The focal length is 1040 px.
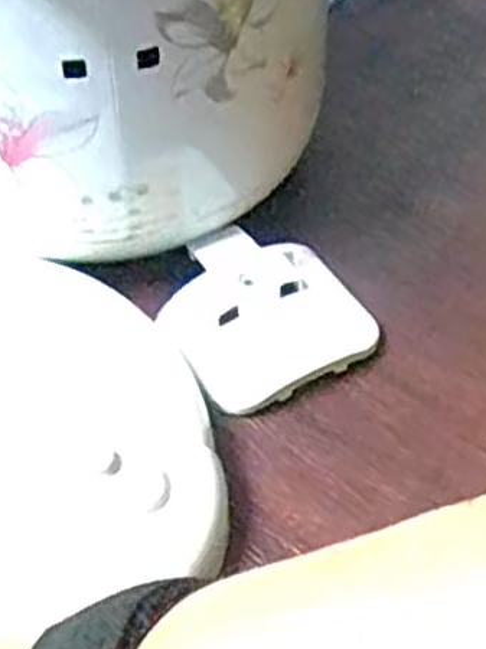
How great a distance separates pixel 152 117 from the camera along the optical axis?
361mm

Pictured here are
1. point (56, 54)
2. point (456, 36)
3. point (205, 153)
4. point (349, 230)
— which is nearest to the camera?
point (56, 54)

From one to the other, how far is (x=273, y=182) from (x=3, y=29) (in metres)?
0.149

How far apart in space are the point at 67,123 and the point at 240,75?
0.214 ft

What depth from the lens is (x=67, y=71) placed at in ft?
1.107

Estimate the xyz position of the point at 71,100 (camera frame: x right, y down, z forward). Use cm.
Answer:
(-5.8, -7.6, 34.6)

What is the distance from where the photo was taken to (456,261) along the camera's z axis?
1.451ft

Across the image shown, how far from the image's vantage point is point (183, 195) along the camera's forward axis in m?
0.395

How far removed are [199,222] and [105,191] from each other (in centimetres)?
4.5

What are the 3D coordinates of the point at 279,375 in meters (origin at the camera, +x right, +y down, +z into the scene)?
(0.013, 0.019, 0.398)

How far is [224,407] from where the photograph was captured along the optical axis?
15.27 inches

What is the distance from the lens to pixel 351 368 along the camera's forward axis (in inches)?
16.13

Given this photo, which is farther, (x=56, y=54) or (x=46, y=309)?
(x=46, y=309)

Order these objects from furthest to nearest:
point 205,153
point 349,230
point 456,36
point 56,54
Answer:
point 456,36, point 349,230, point 205,153, point 56,54

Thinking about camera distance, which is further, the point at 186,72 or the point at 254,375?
the point at 254,375

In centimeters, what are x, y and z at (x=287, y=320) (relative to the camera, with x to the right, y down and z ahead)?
(1.7, -0.2, 41.4)

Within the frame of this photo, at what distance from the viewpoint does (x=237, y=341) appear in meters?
0.407

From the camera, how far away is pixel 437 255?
1.456 feet

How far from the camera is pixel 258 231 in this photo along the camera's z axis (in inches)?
16.92

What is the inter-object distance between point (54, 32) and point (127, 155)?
0.059 metres

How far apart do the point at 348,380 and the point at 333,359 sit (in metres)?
0.011

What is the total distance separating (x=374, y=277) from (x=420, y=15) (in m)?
0.209

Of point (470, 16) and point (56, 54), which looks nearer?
point (56, 54)
